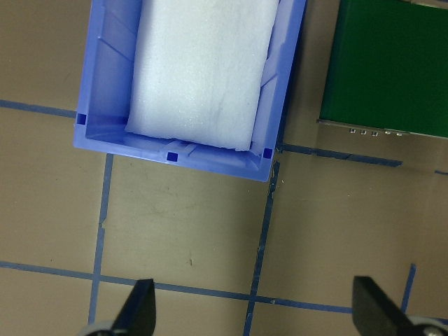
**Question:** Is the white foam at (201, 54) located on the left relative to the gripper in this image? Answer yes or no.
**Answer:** yes

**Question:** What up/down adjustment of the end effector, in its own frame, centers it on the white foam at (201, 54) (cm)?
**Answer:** The gripper should go 17.5 centimetres up.

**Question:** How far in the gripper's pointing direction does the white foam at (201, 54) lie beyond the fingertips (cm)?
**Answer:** It's 28.0 centimetres.

